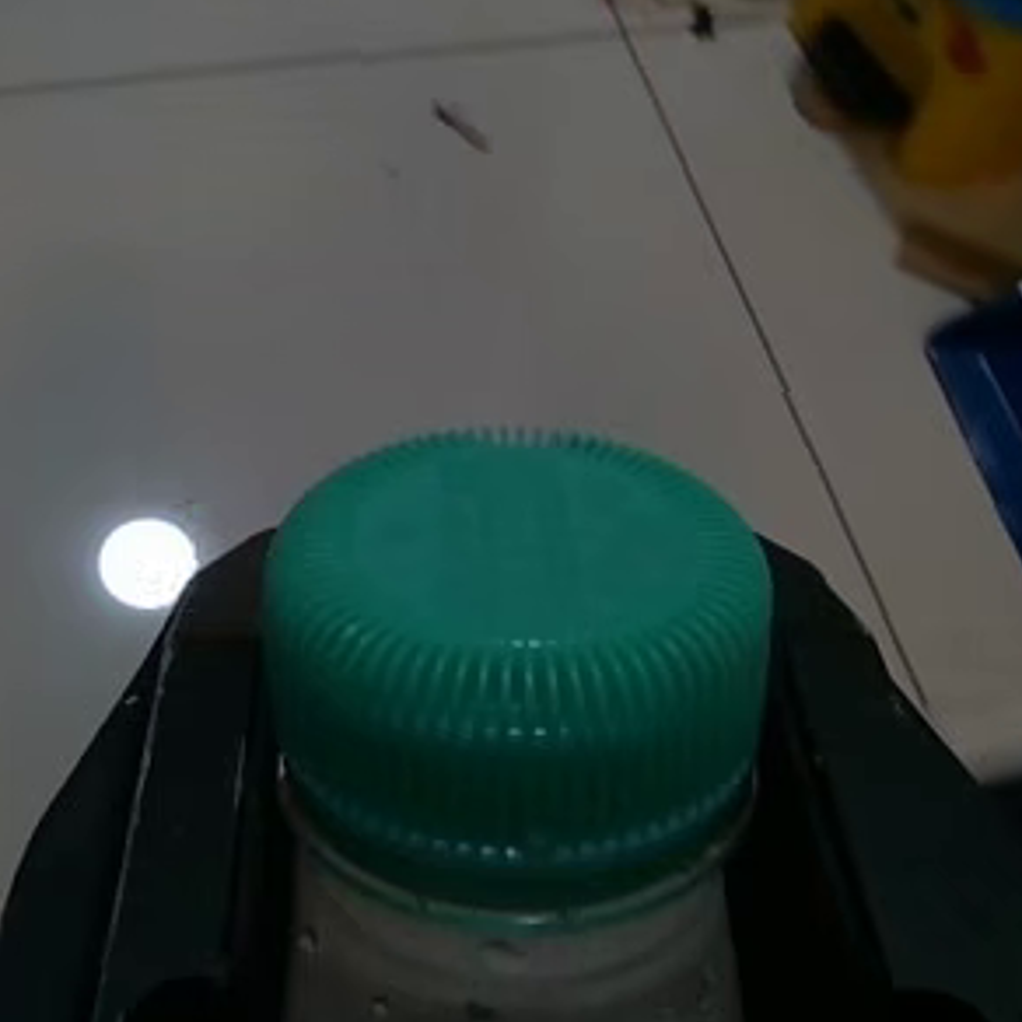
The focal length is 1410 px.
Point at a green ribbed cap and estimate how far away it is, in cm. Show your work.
Position in the image: (519, 624)
Opposite edges: (267, 672), (764, 672)
Span in pixels = 764 − 267 = 497 px
Actual span ≈ 2.4 cm
Distance from the camera = focal length × actual span ÷ span in pixels = 1410 × 2.4 ÷ 497 = 6.8 cm
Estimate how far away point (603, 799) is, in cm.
6.4
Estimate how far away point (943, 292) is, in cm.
87.3
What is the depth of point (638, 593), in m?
0.067
